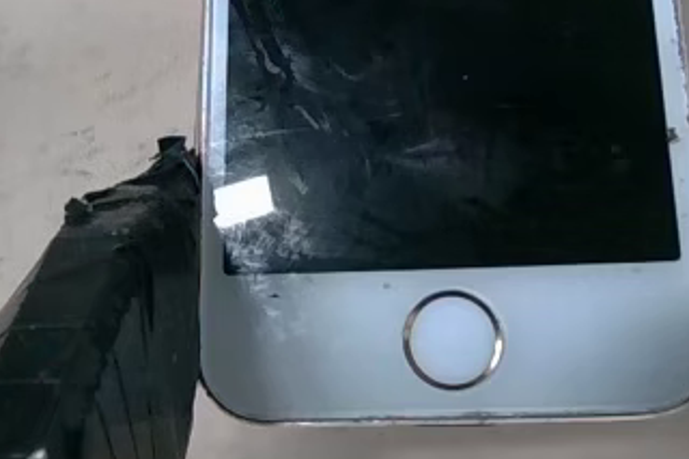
I'd like to know the width of the home button.
0.4 inches
how far the home button at 453,339 from the white smartphone at 453,199
0.6 inches
How far does the camera sit from the home button?
a: 4.9 inches
b: 3.5 inches
c: 2.5 inches
d: 1.8 inches
b: 3.5 inches
